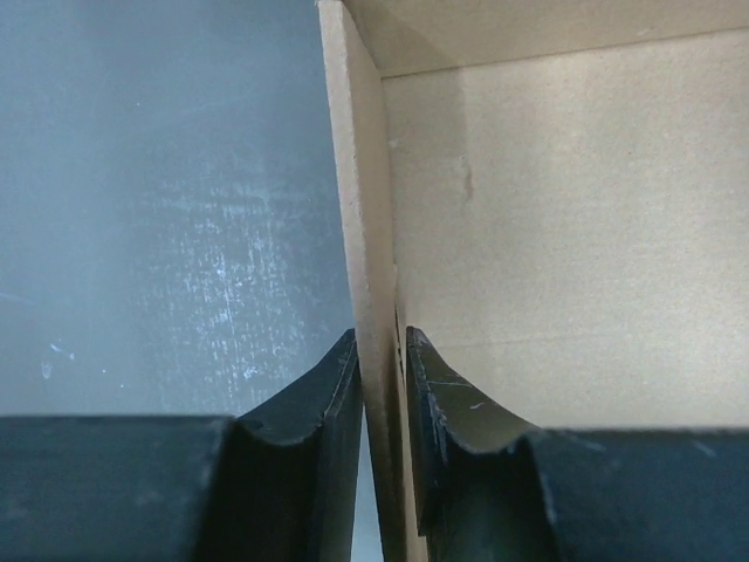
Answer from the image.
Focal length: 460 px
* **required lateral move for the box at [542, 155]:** Right.
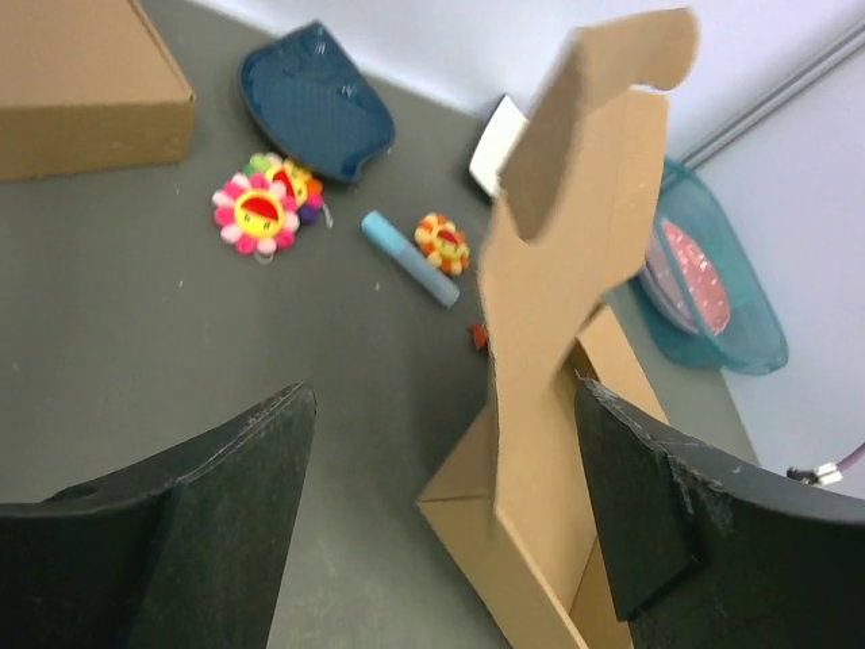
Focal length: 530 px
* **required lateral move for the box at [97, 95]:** Left.
